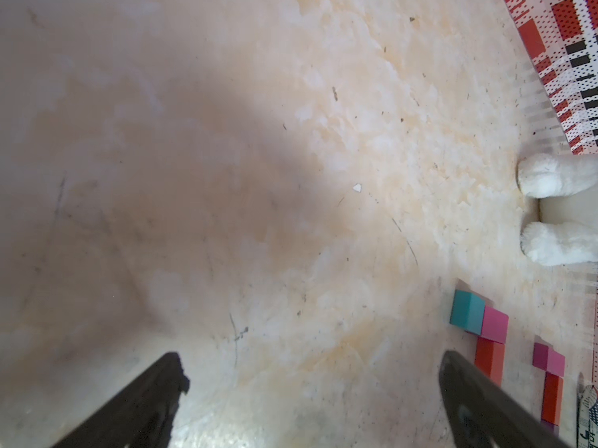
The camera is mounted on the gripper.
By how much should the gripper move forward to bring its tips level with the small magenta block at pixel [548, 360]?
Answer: 0.177m
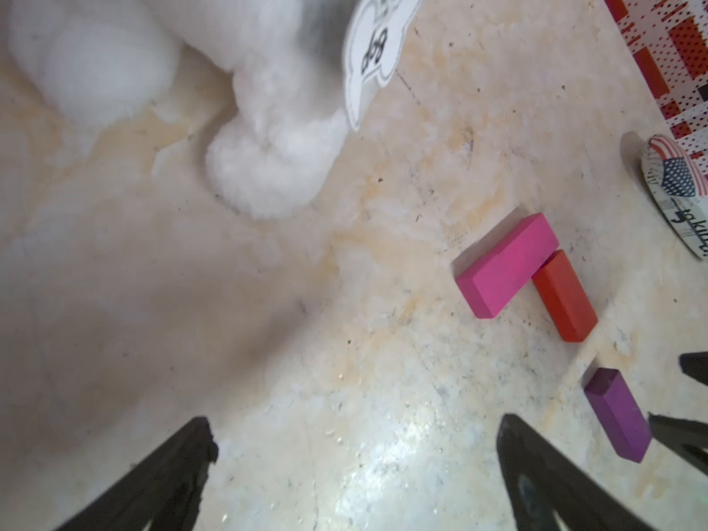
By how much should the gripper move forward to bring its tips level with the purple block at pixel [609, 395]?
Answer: 0.094m
